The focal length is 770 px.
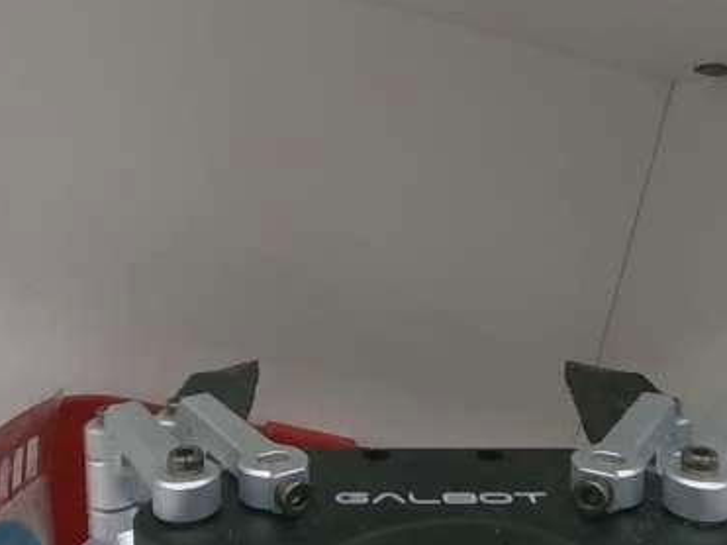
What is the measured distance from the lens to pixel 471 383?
39.5cm

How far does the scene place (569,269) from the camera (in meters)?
0.39

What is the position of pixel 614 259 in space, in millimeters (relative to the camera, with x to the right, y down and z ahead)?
(127, -7, 388)

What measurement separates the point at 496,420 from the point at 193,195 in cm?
19.0

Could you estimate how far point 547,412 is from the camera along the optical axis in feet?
1.31

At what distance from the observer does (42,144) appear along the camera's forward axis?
367 mm

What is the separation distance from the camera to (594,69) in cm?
37.2

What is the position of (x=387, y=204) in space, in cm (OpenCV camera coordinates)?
(1.2, -3.4, 37.9)

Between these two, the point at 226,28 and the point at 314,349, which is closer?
the point at 226,28

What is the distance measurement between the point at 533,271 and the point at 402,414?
0.323 feet

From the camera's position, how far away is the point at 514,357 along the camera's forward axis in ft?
1.29

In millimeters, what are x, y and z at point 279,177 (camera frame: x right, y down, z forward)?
(-41, -47, 375)

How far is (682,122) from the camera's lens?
14.14 inches

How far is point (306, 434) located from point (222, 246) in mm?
101

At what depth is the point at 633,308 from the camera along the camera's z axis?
37.1cm

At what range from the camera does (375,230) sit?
15.01 inches

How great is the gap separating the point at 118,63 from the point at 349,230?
0.14 metres

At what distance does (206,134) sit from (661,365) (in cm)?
23.4

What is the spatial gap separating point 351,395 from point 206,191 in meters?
0.12
